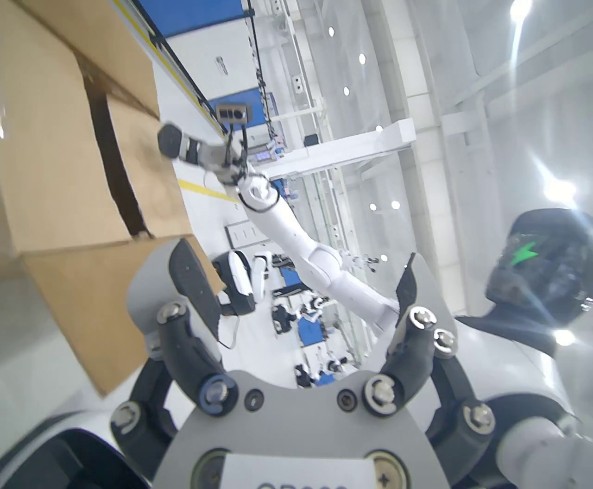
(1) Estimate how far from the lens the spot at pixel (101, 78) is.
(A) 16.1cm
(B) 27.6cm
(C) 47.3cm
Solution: B
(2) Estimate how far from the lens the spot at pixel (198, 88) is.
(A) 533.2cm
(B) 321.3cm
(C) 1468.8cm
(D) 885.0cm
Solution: B
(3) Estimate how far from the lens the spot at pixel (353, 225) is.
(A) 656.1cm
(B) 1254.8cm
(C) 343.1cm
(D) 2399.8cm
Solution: A
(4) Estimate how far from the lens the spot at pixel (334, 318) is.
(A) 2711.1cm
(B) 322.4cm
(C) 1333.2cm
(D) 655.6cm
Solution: D
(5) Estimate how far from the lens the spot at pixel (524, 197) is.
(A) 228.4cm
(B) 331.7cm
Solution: B
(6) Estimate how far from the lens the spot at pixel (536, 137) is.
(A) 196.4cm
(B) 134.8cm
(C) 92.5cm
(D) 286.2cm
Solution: D
